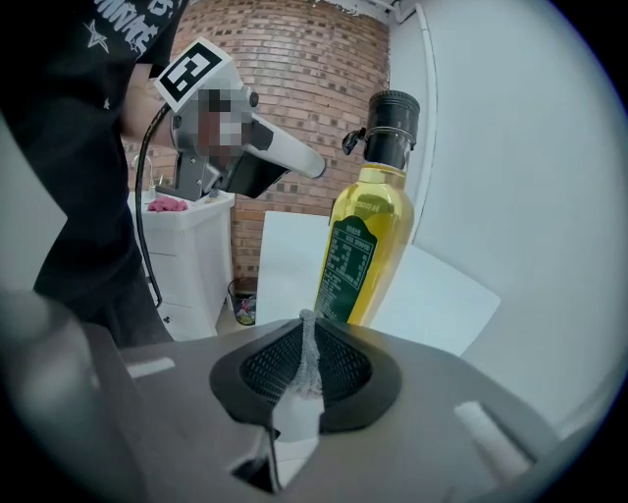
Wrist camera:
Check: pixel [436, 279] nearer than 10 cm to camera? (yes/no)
no
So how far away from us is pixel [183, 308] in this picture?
42.6 cm.
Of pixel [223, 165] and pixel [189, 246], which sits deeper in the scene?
Pixel [189, 246], I'd say.
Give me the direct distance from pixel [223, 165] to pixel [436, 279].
Roughly 46.0 cm.
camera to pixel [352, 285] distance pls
Somewhere near 9.2 cm.
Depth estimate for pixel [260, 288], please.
Roughly 20.5 cm.
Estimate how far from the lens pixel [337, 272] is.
Maybe 9.8 cm.
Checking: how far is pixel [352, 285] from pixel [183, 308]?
Best guess: 65.0 cm.
